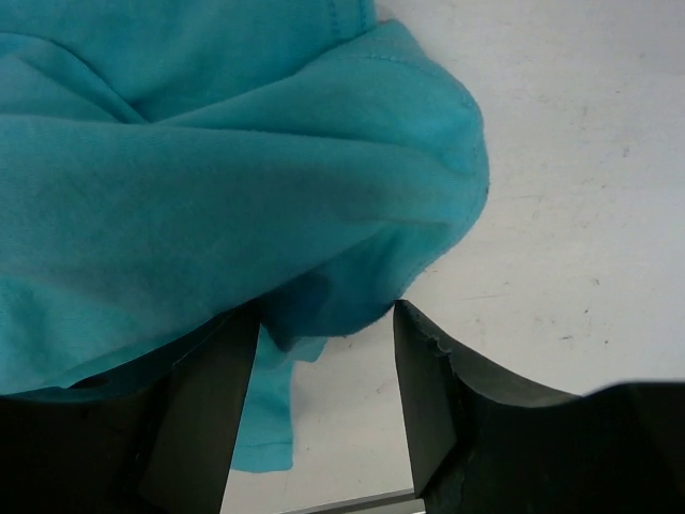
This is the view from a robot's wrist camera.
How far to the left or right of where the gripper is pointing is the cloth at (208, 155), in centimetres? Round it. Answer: 3 left
